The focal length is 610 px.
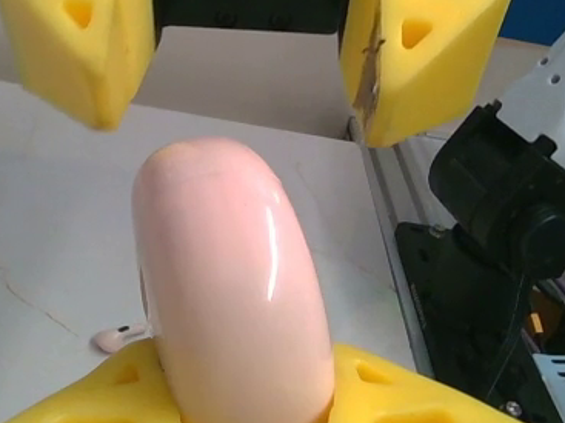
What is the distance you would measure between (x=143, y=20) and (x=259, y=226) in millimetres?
84

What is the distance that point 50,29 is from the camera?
96mm

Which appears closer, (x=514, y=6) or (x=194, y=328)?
(x=194, y=328)

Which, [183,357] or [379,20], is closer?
[183,357]

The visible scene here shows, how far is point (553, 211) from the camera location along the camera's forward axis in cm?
35.2

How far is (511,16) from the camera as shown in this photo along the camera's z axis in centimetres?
63.1

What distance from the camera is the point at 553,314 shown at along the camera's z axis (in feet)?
1.57

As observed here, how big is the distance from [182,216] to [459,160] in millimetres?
337

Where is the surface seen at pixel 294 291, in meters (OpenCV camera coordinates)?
(0.001, 0.009, 0.070)

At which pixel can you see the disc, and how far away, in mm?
(222, 314), 67 mm

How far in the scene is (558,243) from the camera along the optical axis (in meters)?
0.36

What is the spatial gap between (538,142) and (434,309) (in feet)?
0.48

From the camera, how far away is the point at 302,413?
0.07 meters

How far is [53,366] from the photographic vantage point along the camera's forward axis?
347 millimetres

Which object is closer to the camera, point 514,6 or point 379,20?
point 379,20

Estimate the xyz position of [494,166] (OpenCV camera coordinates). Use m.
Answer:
(0.125, -0.027, 0.363)

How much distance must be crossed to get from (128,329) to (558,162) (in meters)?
0.27

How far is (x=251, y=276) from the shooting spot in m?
0.07
